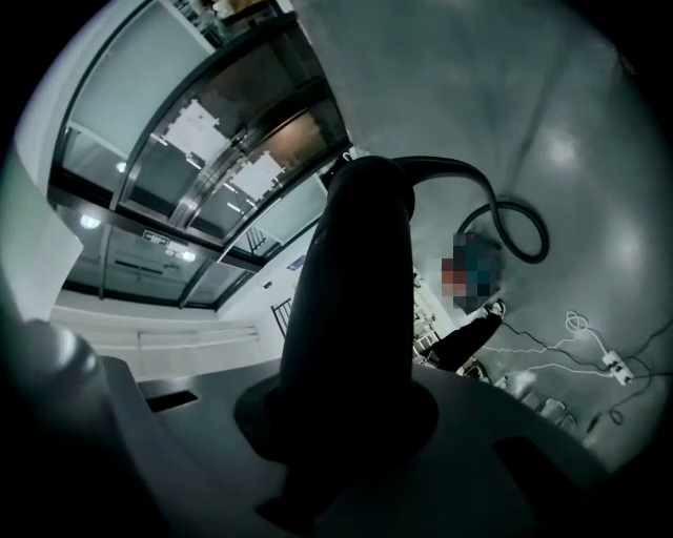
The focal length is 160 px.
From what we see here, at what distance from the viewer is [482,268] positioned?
2.954ft

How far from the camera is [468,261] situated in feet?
3.11

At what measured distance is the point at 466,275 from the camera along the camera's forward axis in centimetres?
93.3

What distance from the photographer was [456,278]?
97.0 cm
